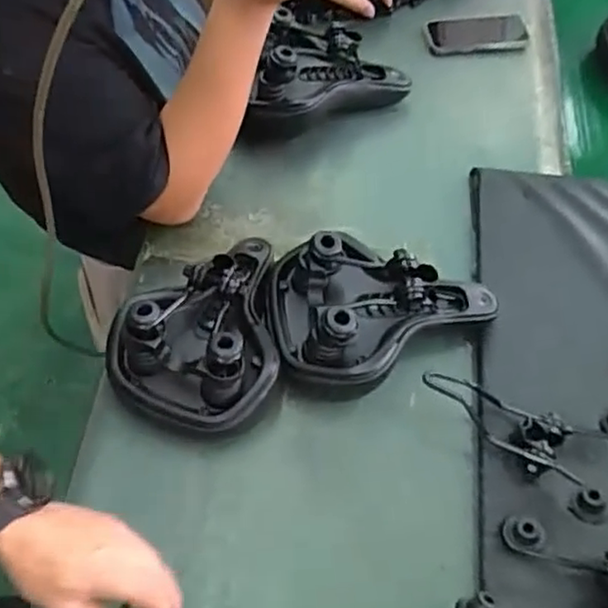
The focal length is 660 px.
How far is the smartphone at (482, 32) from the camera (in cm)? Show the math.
Edge pixels: (424, 39), (527, 30)
True size parallel to the image plane ≈ 16.2 cm
Size in the image = √((527 - 424)² + (39 - 30)²) = 103 px
Distance from the camera = focal length · true size / size in the image = 660 · 16.2 / 103 = 103.8 cm
